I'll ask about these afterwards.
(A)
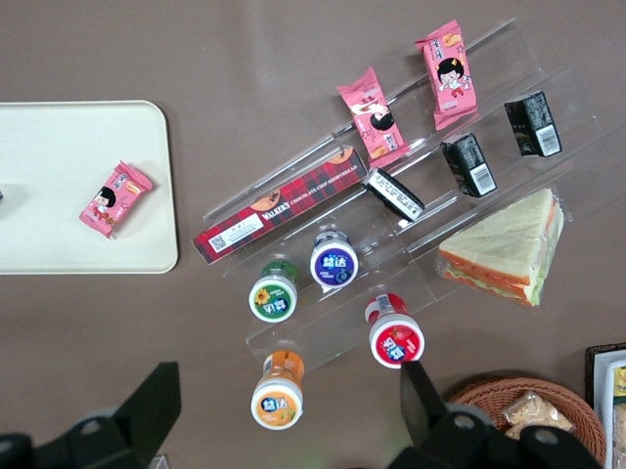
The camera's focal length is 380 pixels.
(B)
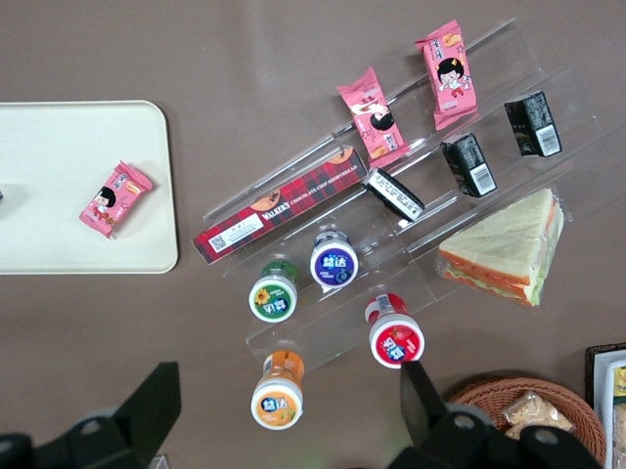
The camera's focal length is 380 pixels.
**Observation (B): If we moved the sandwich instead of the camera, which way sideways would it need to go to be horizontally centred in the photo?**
Left.

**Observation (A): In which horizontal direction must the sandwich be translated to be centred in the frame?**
Left.

